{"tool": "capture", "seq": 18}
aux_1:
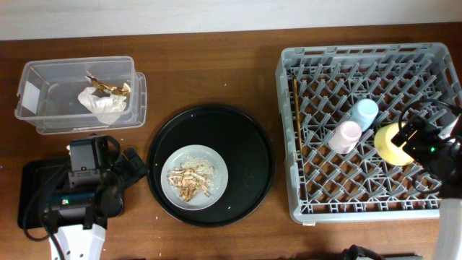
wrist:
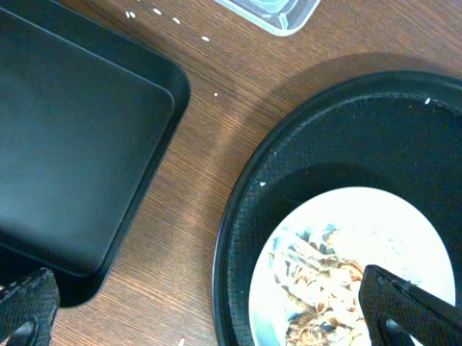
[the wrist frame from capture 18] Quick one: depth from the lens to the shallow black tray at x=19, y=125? 0.233 m
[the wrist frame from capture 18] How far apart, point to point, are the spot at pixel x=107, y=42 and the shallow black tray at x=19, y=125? 0.094 m
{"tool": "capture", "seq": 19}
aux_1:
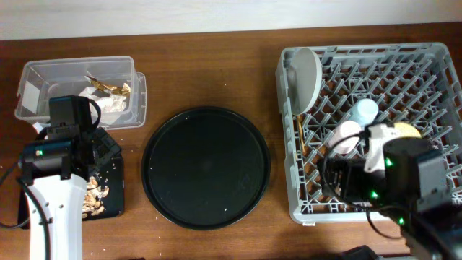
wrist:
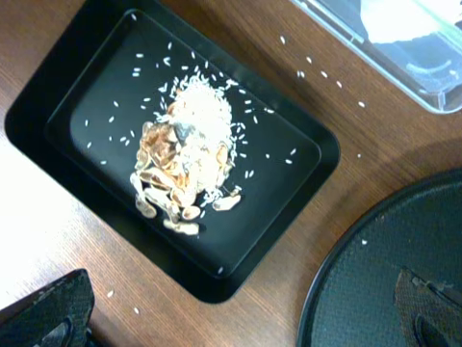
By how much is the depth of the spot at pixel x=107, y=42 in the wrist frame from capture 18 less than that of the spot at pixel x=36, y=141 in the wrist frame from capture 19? 0.102 m
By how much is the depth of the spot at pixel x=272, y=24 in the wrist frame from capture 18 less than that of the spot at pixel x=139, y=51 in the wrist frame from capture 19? 0.047 m
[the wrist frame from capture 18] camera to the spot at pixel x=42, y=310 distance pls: 0.083 m
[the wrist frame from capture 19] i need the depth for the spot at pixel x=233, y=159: 0.311 m
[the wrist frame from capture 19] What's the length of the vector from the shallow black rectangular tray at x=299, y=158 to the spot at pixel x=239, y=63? 0.104 m
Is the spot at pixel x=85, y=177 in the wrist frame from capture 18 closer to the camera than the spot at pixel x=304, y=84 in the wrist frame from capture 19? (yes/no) yes
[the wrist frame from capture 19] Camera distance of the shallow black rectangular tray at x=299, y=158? 0.302 m
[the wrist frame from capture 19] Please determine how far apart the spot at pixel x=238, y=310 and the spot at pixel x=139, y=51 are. 0.282 m
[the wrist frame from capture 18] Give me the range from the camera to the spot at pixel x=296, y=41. 0.287 m
